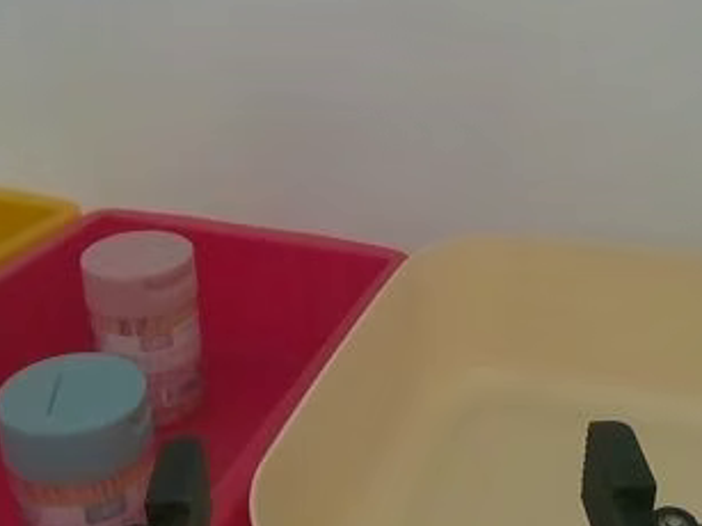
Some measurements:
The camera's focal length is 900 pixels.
**Question:** Tell me the distance between the camera and point (346,195). In inches, please.
**Answer:** 21.4

**Question:** what depth is point (565,44) at
In inches, please.
**Answer:** 18.2

**Question:** Please verify whether the lens is less than 12in from point (332,110). (yes/no)
**Answer:** no

